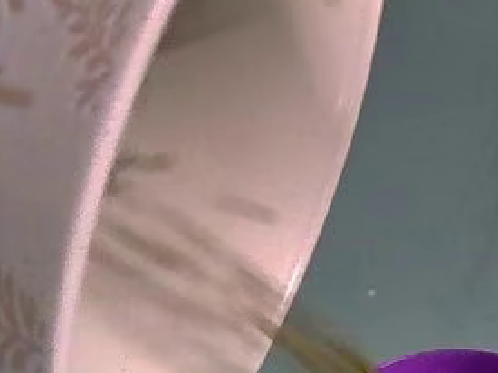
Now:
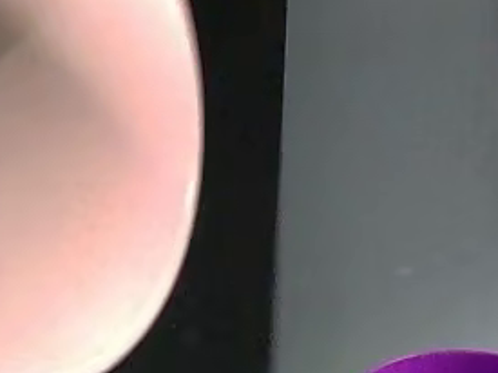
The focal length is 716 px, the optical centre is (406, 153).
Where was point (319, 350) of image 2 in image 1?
hidden
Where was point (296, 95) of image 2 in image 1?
hidden
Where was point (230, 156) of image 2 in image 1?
hidden
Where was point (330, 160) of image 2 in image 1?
hidden
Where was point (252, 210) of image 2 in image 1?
hidden
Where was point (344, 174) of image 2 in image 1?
[346, 174]
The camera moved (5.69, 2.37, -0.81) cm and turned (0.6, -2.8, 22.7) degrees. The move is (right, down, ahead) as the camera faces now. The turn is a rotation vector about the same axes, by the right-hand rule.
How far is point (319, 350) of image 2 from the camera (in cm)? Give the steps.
Same point in image 1: hidden, so can't triangulate
Estimated depth: about 75.6 cm
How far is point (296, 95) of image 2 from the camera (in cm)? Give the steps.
Same point in image 1: hidden, so can't triangulate
Estimated depth: about 85.9 cm
